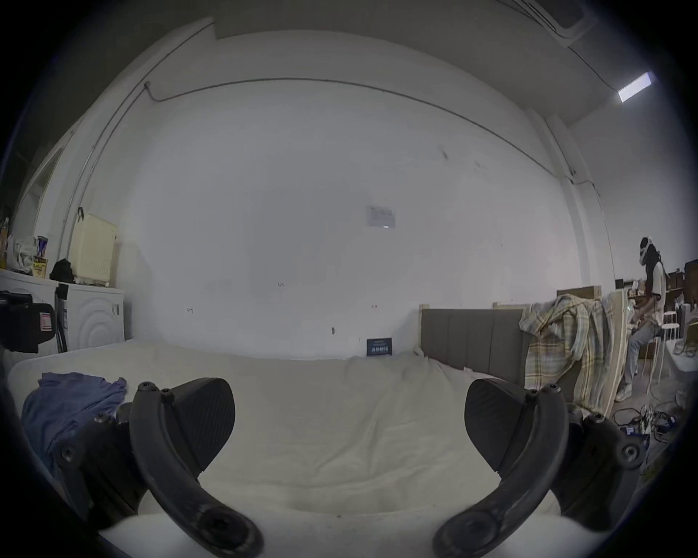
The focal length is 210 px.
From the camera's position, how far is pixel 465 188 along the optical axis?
1.65 meters

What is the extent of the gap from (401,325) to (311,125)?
1.77 meters

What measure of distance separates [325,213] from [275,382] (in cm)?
108.2

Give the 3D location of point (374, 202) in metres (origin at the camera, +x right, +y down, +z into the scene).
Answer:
(0.187, -0.568, 1.445)

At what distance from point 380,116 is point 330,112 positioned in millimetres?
488

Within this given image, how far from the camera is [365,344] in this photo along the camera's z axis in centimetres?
130.6

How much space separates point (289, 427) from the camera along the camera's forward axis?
0.45 meters

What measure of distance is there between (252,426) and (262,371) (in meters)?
0.48

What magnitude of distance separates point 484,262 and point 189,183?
2.56 metres

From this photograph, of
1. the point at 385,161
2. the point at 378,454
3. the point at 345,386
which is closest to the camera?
the point at 378,454

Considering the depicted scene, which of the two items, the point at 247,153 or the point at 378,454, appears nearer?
the point at 378,454

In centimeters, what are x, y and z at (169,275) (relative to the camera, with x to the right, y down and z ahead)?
(-126.7, -2.5, 110.5)

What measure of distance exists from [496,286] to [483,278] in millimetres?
187

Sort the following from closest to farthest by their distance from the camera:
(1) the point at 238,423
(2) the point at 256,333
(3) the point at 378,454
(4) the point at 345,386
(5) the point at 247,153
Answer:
(3) the point at 378,454, (1) the point at 238,423, (4) the point at 345,386, (2) the point at 256,333, (5) the point at 247,153

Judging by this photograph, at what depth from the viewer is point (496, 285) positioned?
5.220ft

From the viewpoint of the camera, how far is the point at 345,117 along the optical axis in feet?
4.93

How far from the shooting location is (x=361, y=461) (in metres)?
0.32

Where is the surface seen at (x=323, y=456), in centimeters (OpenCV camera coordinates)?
(-5.5, 38.8, 34.3)

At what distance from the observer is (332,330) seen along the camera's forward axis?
1.28 m

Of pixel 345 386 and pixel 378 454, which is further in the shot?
pixel 345 386

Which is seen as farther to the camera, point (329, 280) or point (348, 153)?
point (348, 153)

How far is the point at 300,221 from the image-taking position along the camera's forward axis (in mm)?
1324

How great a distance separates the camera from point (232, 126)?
130.1 centimetres
